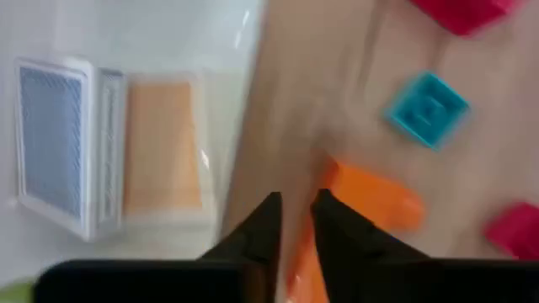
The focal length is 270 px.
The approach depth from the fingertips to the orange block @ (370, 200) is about 0.035m.
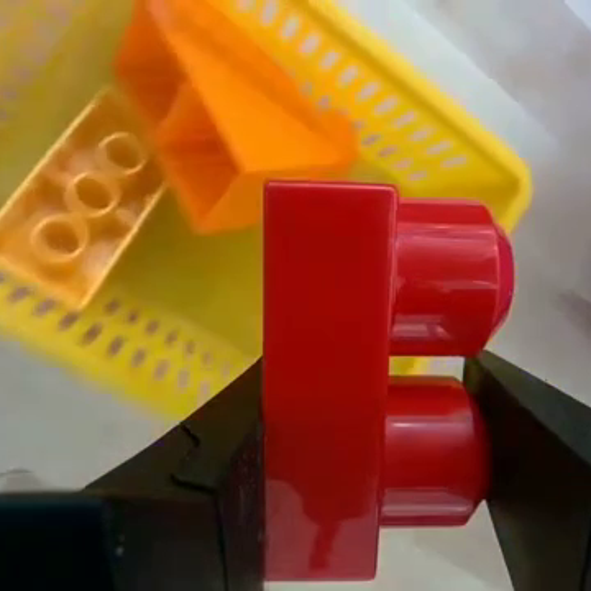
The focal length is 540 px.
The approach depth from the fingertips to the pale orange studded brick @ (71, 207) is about 0.051m.
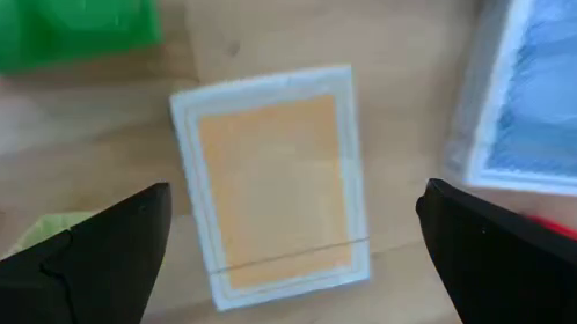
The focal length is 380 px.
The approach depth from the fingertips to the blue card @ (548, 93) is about 0.049m.
